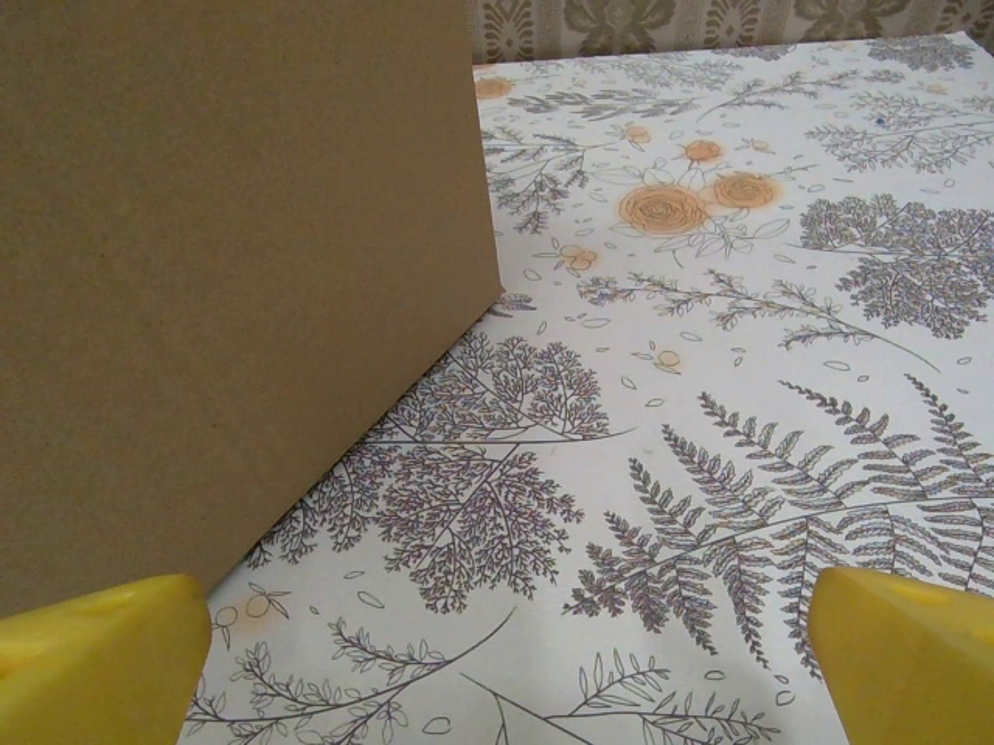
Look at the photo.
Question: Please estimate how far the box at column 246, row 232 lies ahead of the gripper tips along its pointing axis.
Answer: That'd be 6.6 centimetres.

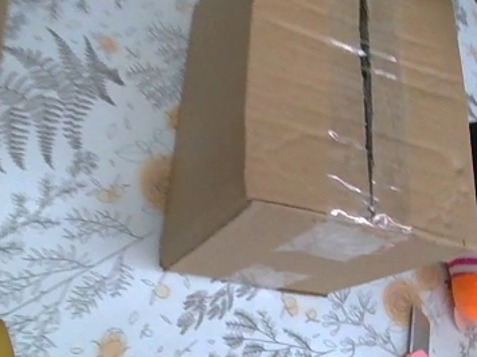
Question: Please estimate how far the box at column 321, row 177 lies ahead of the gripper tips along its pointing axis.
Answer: That'd be 14.8 centimetres.

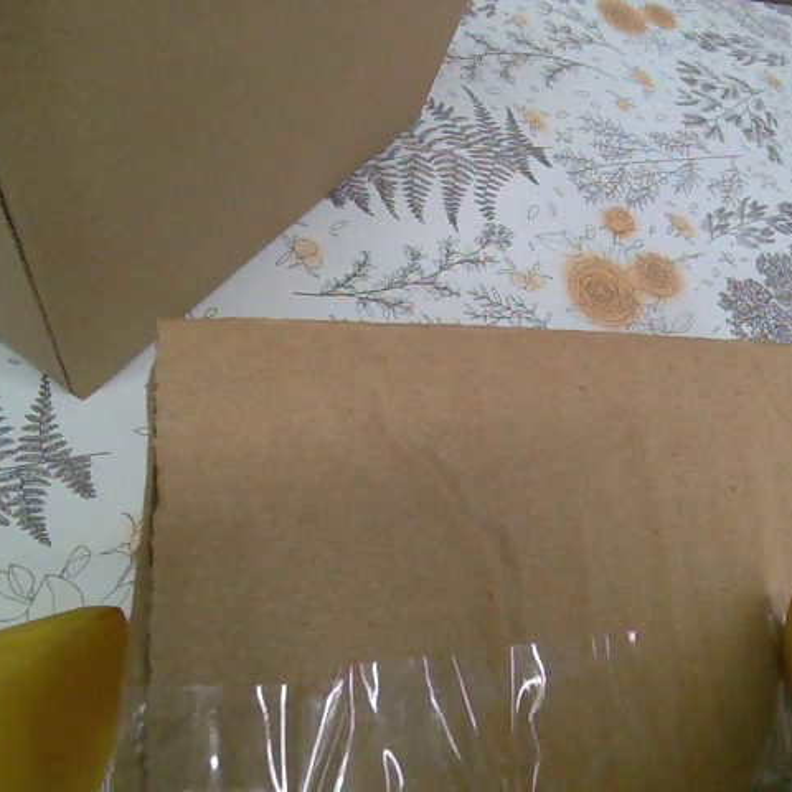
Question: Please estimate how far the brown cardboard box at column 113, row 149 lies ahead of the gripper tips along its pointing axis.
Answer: That'd be 9.2 centimetres.

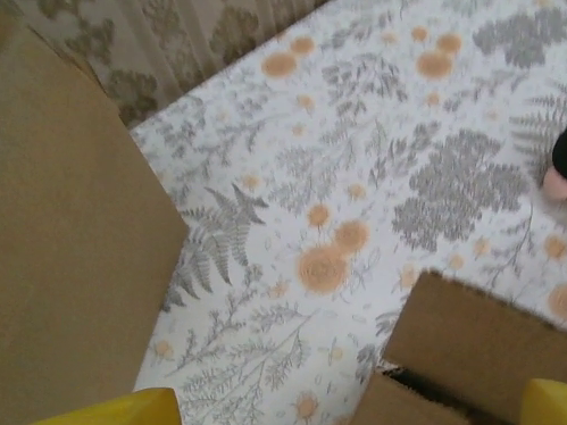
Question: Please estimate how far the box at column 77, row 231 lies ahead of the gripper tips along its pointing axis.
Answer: That'd be 17.0 centimetres.

